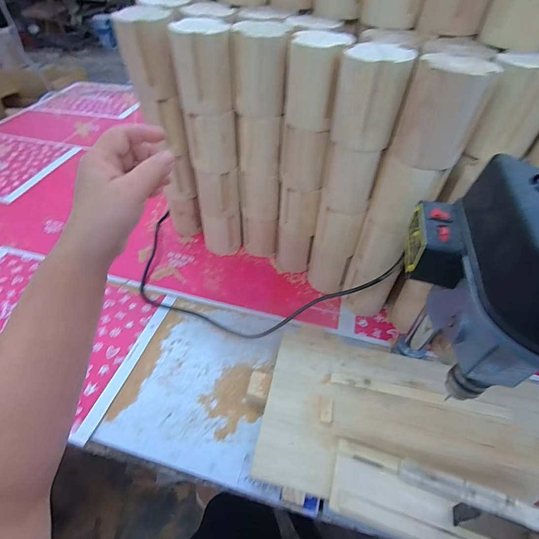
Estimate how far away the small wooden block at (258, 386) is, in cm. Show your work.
Edge pixels: (262, 371), (254, 403)
Real span ≈ 4.9 cm
Span in pixels = √((262 − 254)² + (403 − 371)²) = 33 px
Focal length ≈ 320 px
Distance = focal length × real span / span in pixels = 320 × 4.9 / 33 = 47.5 cm
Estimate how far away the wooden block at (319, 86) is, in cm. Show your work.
Edge pixels: (325, 30), (297, 128)
Real span ≈ 13.4 cm
Span in pixels = √((325 − 297)² + (128 − 30)²) = 102 px
Distance = focal length × real span / span in pixels = 320 × 13.4 / 102 = 42.0 cm
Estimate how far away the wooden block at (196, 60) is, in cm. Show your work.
Edge pixels: (198, 17), (202, 115)
Real span ≈ 13.7 cm
Span in pixels = √((202 − 198)² + (115 − 17)²) = 98 px
Distance = focal length × real span / span in pixels = 320 × 13.7 / 98 = 44.7 cm
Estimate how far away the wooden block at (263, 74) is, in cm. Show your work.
Edge pixels: (261, 21), (259, 117)
Real span ≈ 13.5 cm
Span in pixels = √((261 − 259)² + (117 − 21)²) = 96 px
Distance = focal length × real span / span in pixels = 320 × 13.5 / 96 = 45.0 cm
